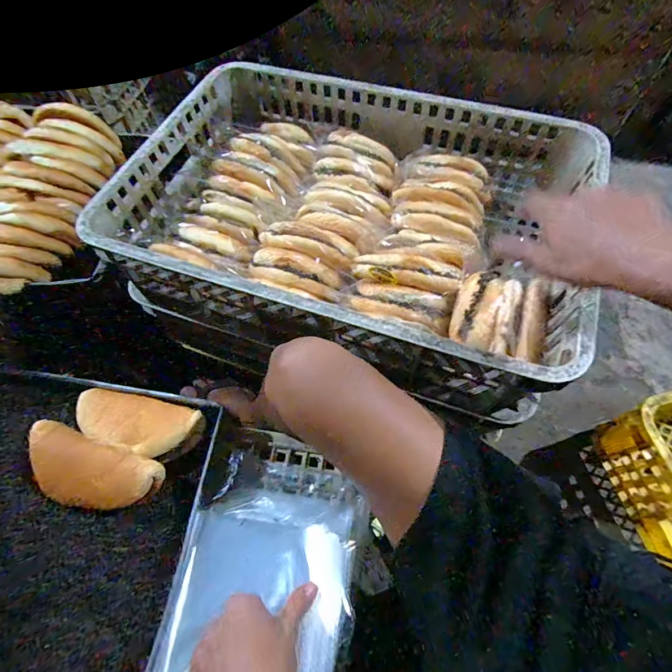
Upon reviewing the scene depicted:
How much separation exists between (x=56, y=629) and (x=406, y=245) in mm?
626

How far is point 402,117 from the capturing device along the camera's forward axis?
639 mm

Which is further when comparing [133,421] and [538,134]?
[538,134]

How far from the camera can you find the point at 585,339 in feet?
1.261

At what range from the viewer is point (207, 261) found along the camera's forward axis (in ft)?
1.772

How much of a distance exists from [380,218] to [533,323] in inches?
10.48

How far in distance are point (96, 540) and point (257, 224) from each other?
495mm

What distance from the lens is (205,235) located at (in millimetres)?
572

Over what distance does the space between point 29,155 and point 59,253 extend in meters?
0.202

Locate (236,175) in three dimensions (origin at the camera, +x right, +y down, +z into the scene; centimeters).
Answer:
(-15.6, -25.2, 61.5)

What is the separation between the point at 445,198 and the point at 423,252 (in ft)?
0.385

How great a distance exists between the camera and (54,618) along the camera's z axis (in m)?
0.454

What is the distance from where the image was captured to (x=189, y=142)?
0.624m

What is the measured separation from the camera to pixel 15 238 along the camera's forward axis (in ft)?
2.022

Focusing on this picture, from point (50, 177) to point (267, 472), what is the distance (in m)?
0.639

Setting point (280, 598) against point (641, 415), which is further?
point (641, 415)

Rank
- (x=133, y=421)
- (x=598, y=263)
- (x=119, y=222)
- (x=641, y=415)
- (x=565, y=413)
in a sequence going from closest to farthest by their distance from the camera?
(x=598, y=263) → (x=133, y=421) → (x=119, y=222) → (x=641, y=415) → (x=565, y=413)

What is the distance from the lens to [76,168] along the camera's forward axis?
70.5cm

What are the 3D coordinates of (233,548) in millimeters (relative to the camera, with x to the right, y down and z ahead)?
(-112, 231, 425)

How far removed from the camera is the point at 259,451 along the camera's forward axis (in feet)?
1.652

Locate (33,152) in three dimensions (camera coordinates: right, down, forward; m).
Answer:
(-0.551, -0.334, 0.711)

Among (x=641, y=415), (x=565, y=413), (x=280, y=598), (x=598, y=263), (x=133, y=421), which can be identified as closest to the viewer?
(x=598, y=263)
